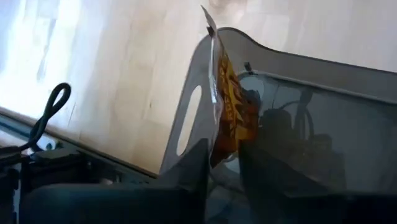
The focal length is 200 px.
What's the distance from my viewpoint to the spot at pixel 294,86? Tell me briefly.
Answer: Approximately 19cm.
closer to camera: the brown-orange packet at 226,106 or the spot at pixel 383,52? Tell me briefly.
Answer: The brown-orange packet at 226,106, it seems.
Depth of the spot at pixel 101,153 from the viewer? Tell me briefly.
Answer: It's about 27cm away.
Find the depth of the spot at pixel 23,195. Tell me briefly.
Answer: It's roughly 18cm from the lens.
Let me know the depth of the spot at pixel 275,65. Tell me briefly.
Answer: I'd estimate 20cm.
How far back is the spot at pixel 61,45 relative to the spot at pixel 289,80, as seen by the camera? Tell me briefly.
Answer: Around 11cm, I think.
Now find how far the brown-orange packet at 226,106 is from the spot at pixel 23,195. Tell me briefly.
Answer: I get 20cm.
